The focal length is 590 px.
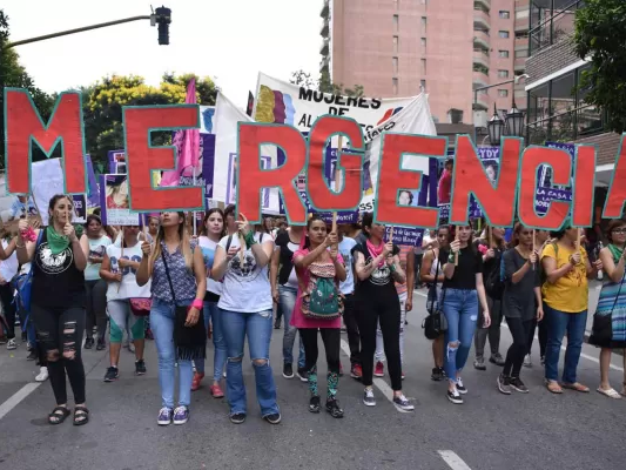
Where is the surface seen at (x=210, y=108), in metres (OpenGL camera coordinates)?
(-1.57, 1.93, -9.03)

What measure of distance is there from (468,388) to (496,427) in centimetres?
117

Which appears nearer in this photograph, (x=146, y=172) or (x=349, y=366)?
(x=146, y=172)

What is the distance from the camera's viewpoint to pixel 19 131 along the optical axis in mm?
4753

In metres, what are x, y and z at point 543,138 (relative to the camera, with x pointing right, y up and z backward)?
(10.02, 4.22, -25.92)

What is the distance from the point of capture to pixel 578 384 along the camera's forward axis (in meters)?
5.99

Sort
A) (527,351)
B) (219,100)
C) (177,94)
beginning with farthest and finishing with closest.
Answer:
(177,94), (219,100), (527,351)

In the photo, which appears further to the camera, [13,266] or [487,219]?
[13,266]

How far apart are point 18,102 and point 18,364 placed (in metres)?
3.53

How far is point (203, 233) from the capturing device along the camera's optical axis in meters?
6.11

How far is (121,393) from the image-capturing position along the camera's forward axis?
565 centimetres

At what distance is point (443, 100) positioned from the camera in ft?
195

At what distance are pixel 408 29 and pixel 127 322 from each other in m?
56.4

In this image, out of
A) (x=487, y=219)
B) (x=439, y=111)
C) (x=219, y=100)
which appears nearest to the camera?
(x=487, y=219)

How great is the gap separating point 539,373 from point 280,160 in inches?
159

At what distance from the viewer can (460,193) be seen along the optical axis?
534 cm

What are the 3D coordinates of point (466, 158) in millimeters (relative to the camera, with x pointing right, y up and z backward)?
(1390, 695, -5368)

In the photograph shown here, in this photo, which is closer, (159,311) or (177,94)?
(159,311)

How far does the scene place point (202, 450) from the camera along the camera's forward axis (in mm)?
4237

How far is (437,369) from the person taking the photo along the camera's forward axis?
20.6 ft

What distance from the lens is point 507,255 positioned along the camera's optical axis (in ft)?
19.6

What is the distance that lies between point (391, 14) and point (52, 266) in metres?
57.4

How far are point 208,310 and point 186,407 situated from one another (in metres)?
1.36
